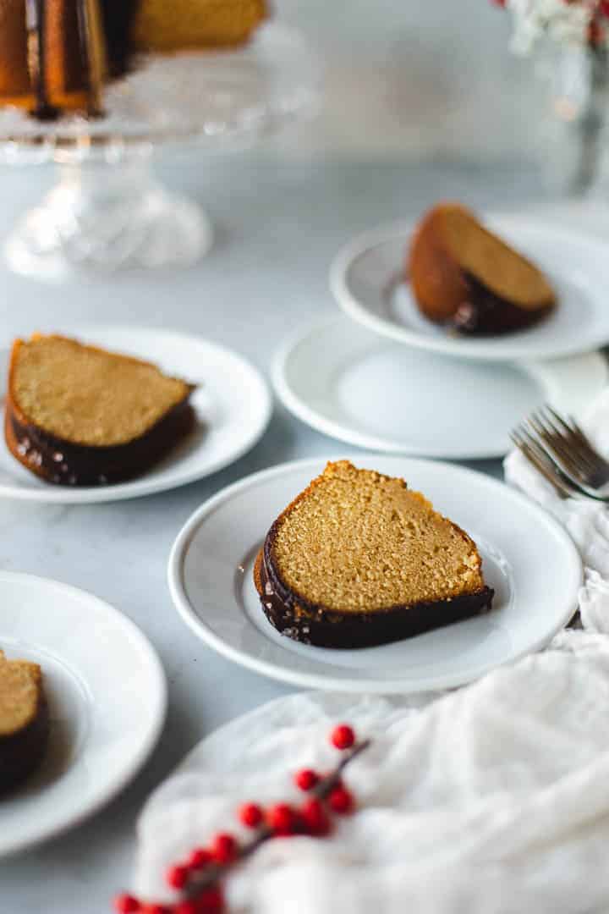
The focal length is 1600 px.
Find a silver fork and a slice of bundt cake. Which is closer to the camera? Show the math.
Silver fork: at (542, 463), depth ~ 74.5 cm
Slice of bundt cake: at (365, 563), depth ~ 64.5 cm
Depths: 64.5 < 74.5
Answer: slice of bundt cake
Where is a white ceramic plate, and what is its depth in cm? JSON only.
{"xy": [399, 665], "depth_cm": 62.6}
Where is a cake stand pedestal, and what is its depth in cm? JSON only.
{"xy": [107, 223], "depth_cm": 100.7}
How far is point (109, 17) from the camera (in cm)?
100.8
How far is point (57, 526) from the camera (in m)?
0.735
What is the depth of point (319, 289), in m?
0.988
